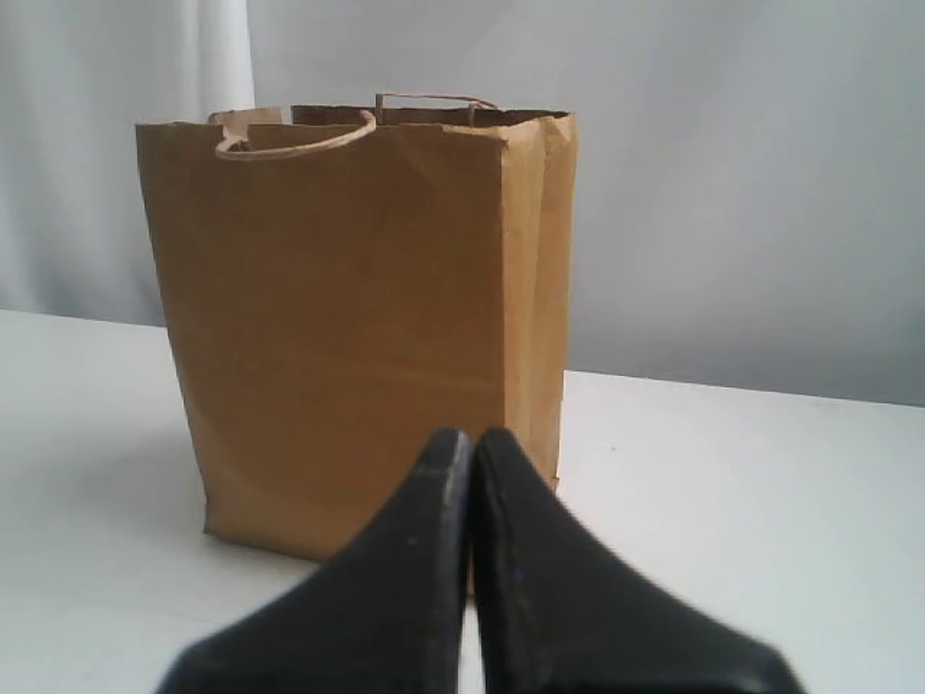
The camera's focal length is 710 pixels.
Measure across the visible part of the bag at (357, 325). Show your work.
True size: about 24.7 cm
Opposite edges: (172, 345), (567, 304)
Size in the image = sqrt((567 - 172)^2 + (345 - 304)^2) = 397 px
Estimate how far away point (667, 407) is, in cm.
65.4
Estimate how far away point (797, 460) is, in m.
0.57
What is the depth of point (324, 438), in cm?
41.2
